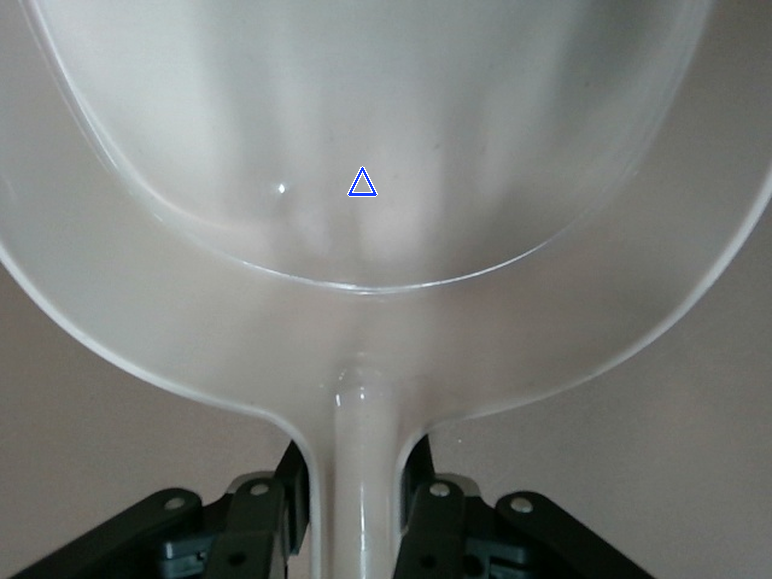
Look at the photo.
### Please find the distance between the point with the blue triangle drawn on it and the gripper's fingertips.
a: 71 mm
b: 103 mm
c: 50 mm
b

